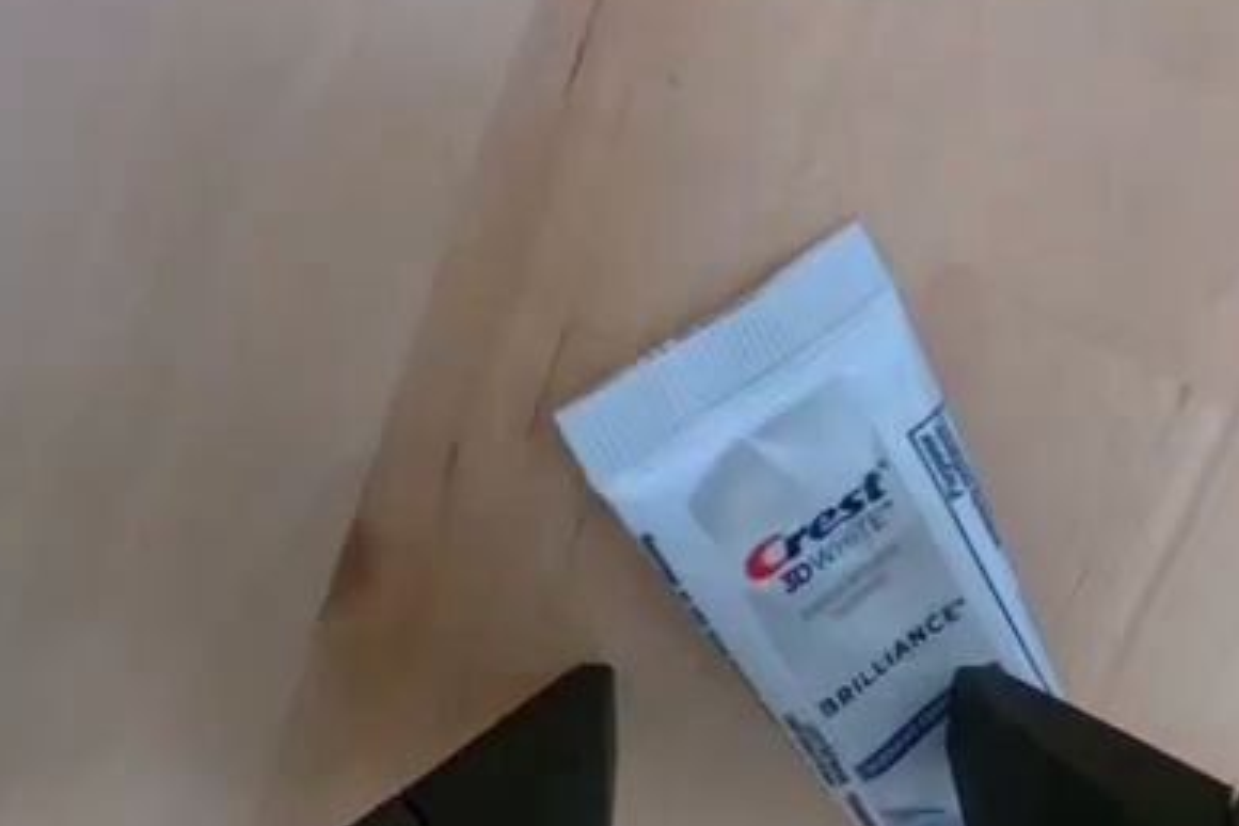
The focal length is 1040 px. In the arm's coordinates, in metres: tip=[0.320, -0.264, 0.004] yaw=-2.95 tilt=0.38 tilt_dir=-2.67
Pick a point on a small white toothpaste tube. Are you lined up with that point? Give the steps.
Small white toothpaste tube: at (824, 584)
Going straight down, the gripper lands at: (792, 721)
Gap right in the image ~ 0.001 m
Gap up in the image ~ 0.016 m
Image right, in the arm's axes = (cos(yaw), sin(yaw)) = (cos(-2.95), sin(-2.95)) = (-0.982, -0.190)
Image up, in the arm's axes = (-sin(yaw), cos(yaw)) = (0.190, -0.982)
Move = gap right * image right + gap up * image up = 0.001 * (-0.982, -0.190) + 0.016 * (0.190, -0.982) = (0.002, -0.016) m
Goal = tip + move = (0.320, -0.264) + (0.002, -0.016) = (0.322, -0.280) m
Distance to move = sqrt(0.002**2 + (-0.016)**2) = 0.016 m
Lined up (within 0.02 m)? 0.016 < 0.02, so yes
